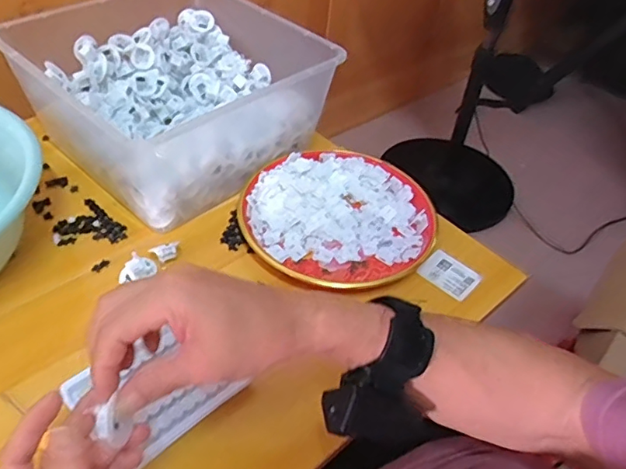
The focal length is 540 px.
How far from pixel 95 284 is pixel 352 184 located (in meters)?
0.30

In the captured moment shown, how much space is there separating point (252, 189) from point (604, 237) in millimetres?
889

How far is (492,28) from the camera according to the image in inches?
43.52

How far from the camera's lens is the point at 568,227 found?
1.44 meters

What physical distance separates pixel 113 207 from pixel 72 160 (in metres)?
0.10

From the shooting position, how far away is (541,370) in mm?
383

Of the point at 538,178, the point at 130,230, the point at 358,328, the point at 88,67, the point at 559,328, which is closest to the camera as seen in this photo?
the point at 358,328

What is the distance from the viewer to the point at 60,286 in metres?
0.54

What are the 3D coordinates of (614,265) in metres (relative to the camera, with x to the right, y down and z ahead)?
(0.393, 0.040, 0.705)

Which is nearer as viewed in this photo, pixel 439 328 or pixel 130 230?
pixel 439 328

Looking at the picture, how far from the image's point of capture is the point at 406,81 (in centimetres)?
162.1

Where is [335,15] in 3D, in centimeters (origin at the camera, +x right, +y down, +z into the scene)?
(6.1, -59.9, 148.2)

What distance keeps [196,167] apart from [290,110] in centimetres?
14.3

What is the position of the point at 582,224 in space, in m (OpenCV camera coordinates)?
(0.706, -0.025, 1.419)

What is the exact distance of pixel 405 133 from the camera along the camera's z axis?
154.2 cm

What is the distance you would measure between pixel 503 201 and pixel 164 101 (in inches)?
41.21

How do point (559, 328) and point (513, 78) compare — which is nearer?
point (559, 328)

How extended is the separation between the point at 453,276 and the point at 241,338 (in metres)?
0.33

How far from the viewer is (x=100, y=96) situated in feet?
2.15

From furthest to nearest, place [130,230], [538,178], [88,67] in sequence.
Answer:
1. [538,178]
2. [88,67]
3. [130,230]

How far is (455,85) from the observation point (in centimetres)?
152.3

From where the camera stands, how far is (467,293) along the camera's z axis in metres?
0.56

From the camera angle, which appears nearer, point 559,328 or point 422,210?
point 422,210
